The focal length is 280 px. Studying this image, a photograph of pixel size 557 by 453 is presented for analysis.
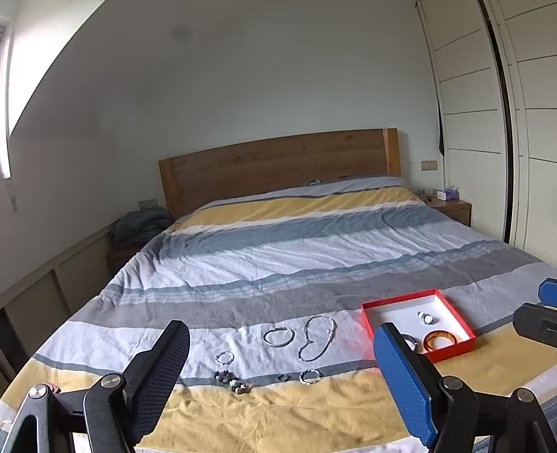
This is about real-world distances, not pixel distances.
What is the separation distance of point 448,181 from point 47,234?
3017 mm

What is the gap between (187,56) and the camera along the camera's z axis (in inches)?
74.56

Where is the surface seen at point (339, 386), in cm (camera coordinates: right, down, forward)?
(11.1, 28.4, 43.4)

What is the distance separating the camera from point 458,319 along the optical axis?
1.632ft

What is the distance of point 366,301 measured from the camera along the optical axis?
2.261ft

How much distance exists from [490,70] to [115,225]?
2.981 meters

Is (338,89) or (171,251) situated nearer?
(171,251)

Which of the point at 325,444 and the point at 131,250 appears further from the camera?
the point at 131,250

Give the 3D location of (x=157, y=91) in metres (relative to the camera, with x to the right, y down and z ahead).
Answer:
(-0.983, -1.126, 1.947)

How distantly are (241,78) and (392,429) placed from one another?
2.250 meters

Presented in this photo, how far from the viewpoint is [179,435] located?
352mm

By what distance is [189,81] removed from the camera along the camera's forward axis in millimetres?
1947

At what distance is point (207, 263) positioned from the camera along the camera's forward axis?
1118 mm

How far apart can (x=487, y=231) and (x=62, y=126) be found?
3064 mm

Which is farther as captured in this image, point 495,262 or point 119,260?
point 119,260

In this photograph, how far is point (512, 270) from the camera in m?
0.661

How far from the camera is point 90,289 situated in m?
1.579
